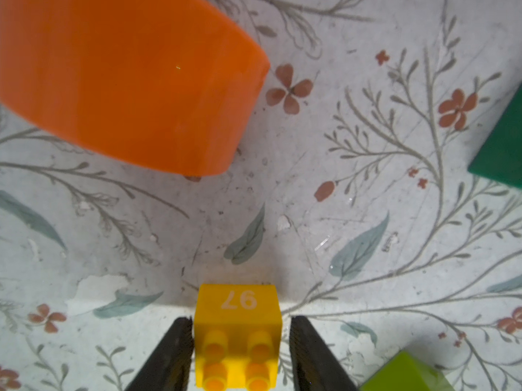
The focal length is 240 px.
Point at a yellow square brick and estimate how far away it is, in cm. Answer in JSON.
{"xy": [238, 321], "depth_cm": 8.3}
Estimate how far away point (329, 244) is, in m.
0.09
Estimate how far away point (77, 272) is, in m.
0.10
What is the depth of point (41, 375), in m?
0.12
